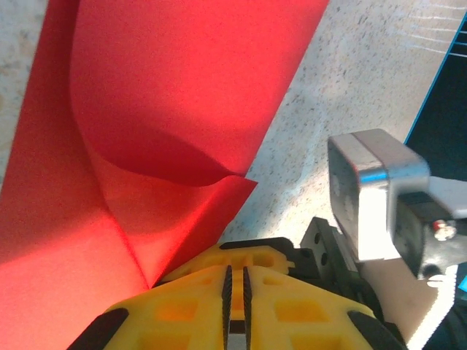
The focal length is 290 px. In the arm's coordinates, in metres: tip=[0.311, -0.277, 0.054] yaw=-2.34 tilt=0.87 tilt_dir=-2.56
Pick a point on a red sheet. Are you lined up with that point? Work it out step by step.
Red sheet: at (144, 120)
Going straight down, the gripper lands at: (162, 220)
Error right in the picture ≈ 0.001 m
Error up in the picture ≈ 0.043 m
Picture right, in the arm's axes = (cos(yaw), sin(yaw)) = (cos(-2.34), sin(-2.34)) = (-0.696, -0.718)
Picture up, in the arm's axes = (-sin(yaw), cos(yaw)) = (0.718, -0.696)
Move = error right × picture right + error up × picture up = 0.001 × (-0.696, -0.718) + 0.043 × (0.718, -0.696) = (0.030, -0.031) m
New position = tip + move = (0.311, -0.277) + (0.030, -0.031) = (0.341, -0.308) m
Distance to move = √(0.030² + (-0.031)²) = 0.043 m
Lined up (within 0.02 m)? 0.043 ≥ 0.02, so no
